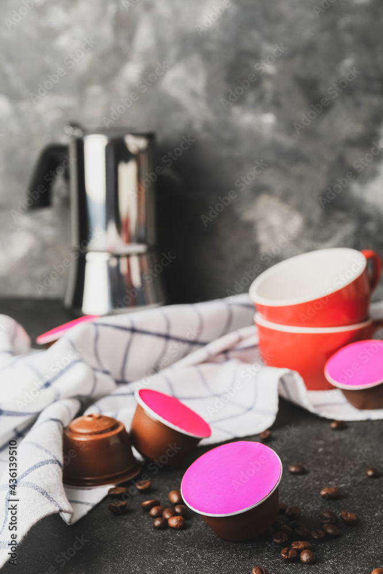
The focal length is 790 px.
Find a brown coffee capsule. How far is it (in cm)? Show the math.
Location: (97, 452)
Opposite edges: (66, 426), (130, 478)
Apparent span = sqrt((130 - 66)**2 + (478 - 426)**2) = 82 px
True span ~ 4.7 cm
Distance = focal length * true span / apparent span = 790 * 4.7 / 82 = 45.3 cm
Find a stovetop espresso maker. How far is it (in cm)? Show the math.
Location: (106, 218)
Opposite edges: (92, 132), (122, 309)
Apparent span = sqrt((122 - 92)**2 + (309 - 132)**2) = 180 px
True span ~ 16.3 cm
Distance = focal length * true span / apparent span = 790 * 16.3 / 180 = 71.5 cm
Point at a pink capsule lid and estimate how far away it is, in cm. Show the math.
Location: (231, 479)
Opposite edges: (182, 497), (279, 460)
Apparent span = sqrt((279 - 182)**2 + (497 - 460)**2) = 104 px
True span ~ 5.5 cm
Distance = focal length * true span / apparent span = 790 * 5.5 / 104 = 41.8 cm
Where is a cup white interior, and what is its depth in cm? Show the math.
Location: (307, 277)
Opposite edges: (250, 295), (364, 259)
Apparent span = sqrt((364 - 250)**2 + (295 - 259)**2) = 120 px
True span ~ 9.2 cm
Distance = focal length * true span / apparent span = 790 * 9.2 / 120 = 60.6 cm
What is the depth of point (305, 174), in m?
0.766
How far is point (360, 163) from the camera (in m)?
0.755
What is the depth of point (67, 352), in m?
0.530
